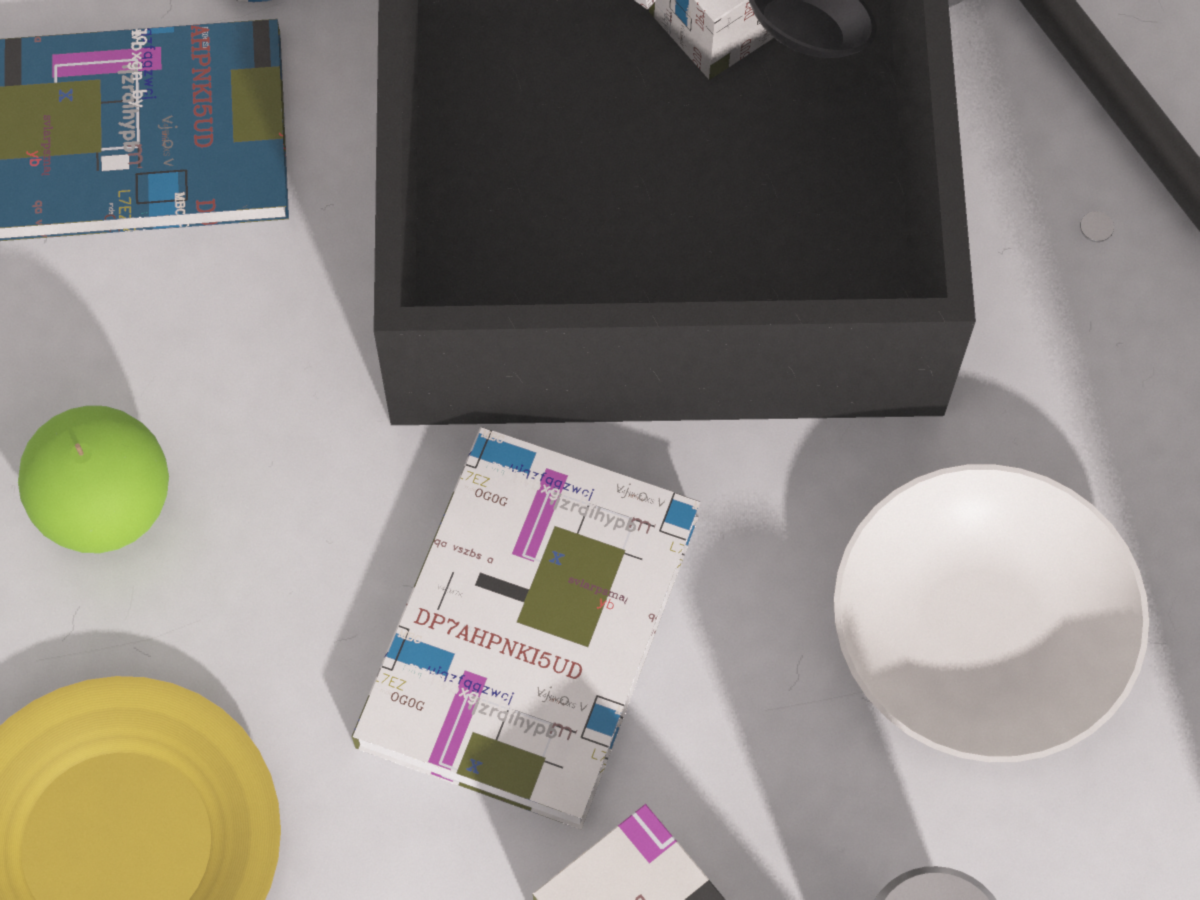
| depth of the bowl at (991, 613) | 132 cm |
| est. distance the book at (528, 627) to the bowl at (991, 613) | 24 cm |
| the book at (528, 627) depth estimate | 129 cm |
